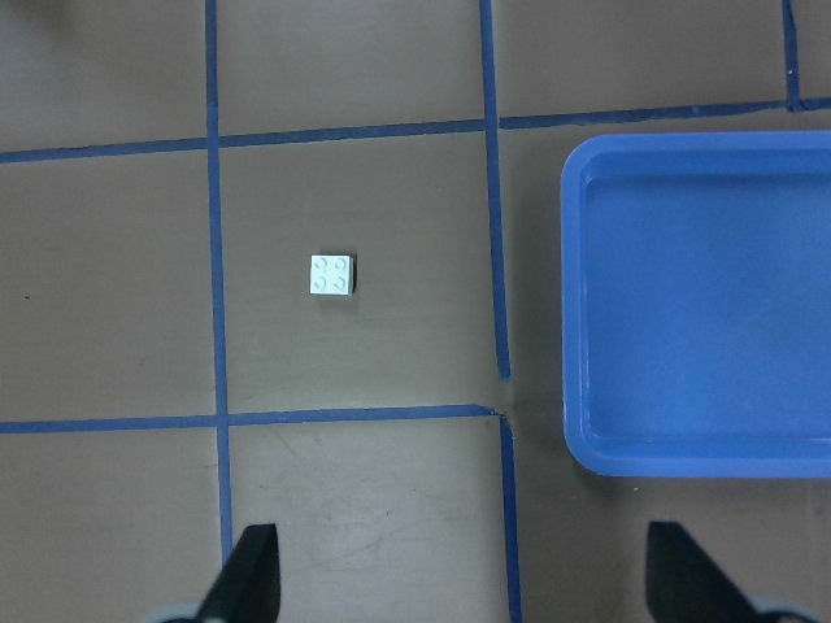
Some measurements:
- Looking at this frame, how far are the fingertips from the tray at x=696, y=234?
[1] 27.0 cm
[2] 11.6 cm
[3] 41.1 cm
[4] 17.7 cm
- [3] 41.1 cm
